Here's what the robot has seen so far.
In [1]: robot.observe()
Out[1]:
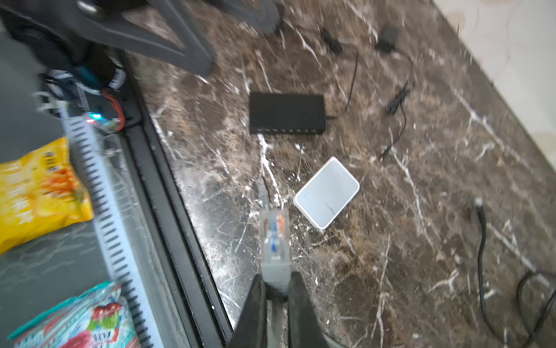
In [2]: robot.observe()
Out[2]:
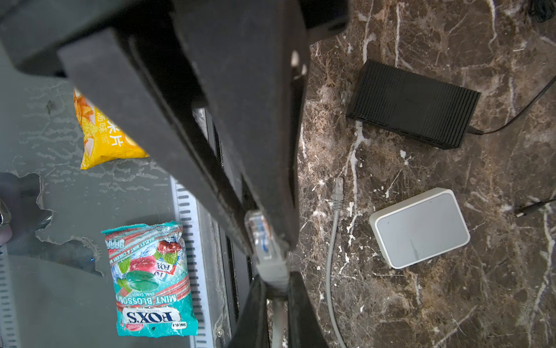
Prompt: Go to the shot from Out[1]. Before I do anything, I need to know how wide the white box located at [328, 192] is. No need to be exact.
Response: 71 millimeters

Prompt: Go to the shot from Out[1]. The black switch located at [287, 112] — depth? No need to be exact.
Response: 351 millimeters

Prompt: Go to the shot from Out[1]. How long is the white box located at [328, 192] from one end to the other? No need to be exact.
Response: 108 millimeters

